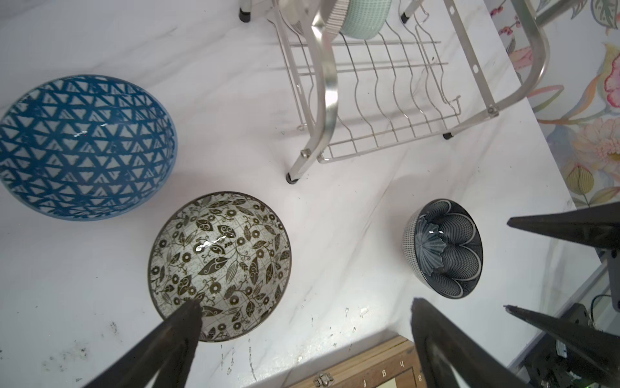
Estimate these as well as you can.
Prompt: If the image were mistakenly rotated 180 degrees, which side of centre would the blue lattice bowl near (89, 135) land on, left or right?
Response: Right.

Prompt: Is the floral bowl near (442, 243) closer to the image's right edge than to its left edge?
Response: Yes.

